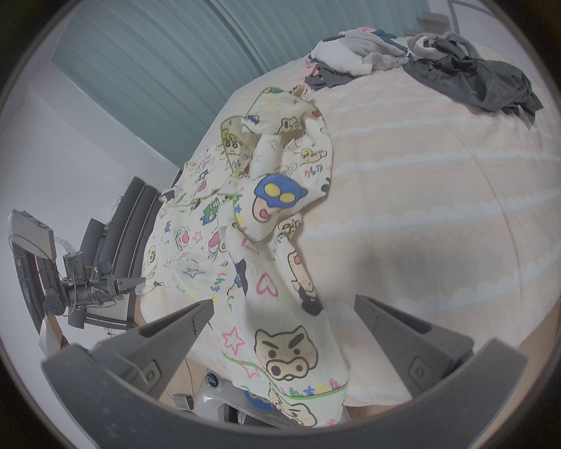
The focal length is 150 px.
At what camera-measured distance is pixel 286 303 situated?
0.371 ft

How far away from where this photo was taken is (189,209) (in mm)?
319

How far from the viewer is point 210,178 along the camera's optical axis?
327 mm

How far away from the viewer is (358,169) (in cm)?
16.5

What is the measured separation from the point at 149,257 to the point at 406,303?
1.597 feet

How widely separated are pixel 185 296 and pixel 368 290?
0.24 metres

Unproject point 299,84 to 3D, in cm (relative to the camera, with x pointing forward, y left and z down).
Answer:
(23.4, -3.7, -27.8)

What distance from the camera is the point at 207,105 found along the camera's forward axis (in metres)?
1.19

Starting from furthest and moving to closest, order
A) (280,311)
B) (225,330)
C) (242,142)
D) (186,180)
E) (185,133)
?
(185,133), (186,180), (242,142), (225,330), (280,311)

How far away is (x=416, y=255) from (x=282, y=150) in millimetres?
237

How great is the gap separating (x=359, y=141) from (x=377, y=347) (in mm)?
236

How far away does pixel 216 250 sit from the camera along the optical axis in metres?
0.21

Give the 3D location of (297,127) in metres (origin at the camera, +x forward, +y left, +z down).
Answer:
(0.225, -0.029, -0.161)

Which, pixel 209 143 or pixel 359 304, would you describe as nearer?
pixel 359 304

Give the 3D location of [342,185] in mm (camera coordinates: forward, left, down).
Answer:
(166, -72, -46)

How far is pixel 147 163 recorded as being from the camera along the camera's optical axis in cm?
138.4

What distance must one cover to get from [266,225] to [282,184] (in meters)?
0.04

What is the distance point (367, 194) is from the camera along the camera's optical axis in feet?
0.48

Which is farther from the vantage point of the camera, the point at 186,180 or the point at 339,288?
the point at 186,180

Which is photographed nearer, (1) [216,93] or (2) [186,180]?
(2) [186,180]

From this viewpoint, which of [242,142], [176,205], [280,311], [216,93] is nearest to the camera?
[280,311]

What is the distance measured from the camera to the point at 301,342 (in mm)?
94

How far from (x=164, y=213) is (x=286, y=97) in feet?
1.39
